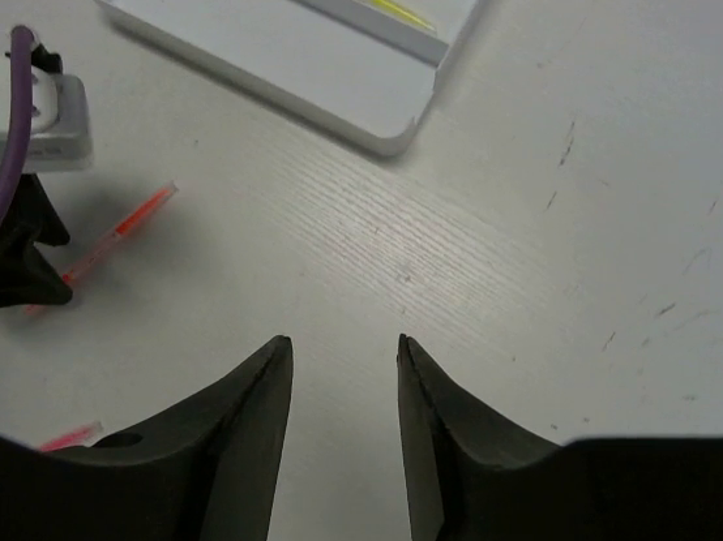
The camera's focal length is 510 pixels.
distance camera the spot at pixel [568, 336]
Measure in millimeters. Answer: 345
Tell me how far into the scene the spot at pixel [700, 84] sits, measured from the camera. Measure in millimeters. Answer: 362
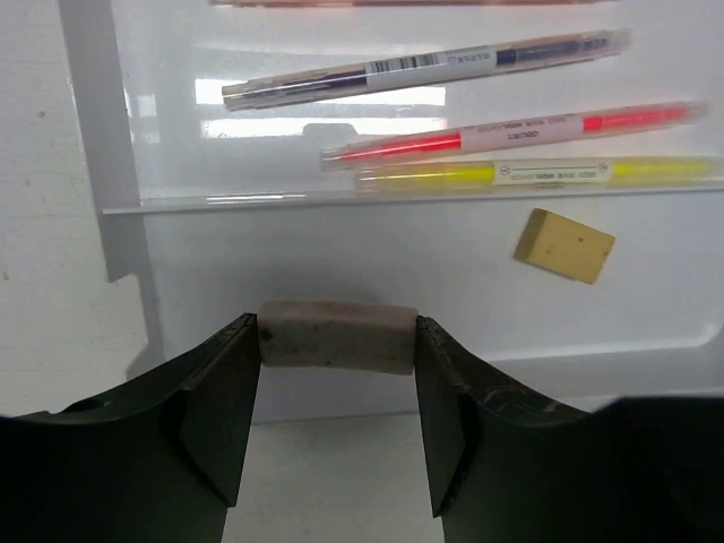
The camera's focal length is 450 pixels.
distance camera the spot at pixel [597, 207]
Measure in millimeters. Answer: 188
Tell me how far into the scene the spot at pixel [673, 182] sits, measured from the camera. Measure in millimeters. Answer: 184
